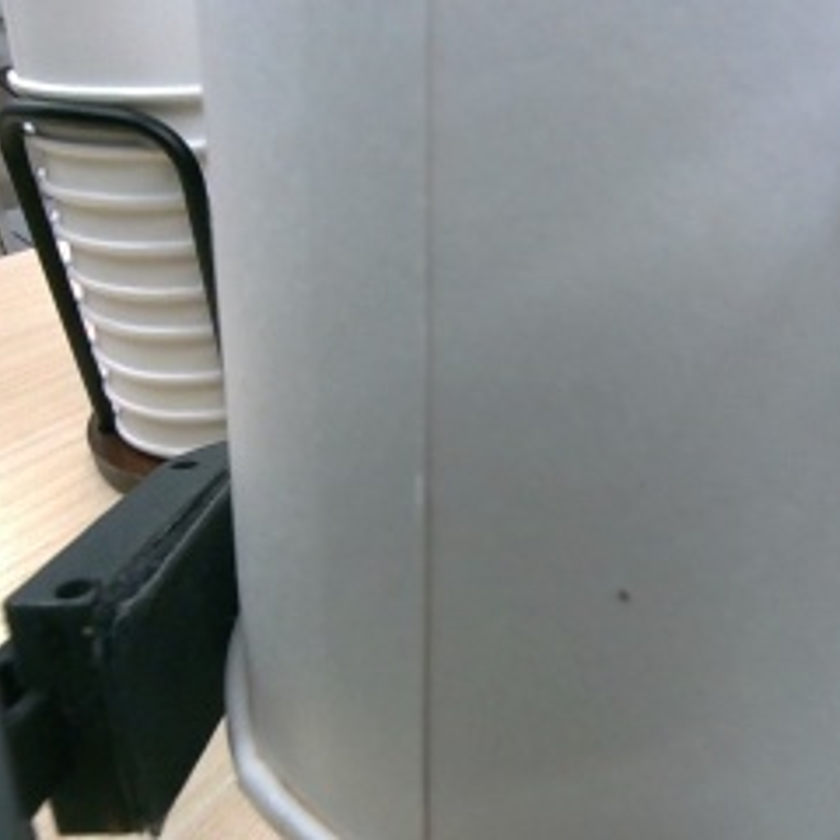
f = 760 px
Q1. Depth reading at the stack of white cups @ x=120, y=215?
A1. 21.4 cm

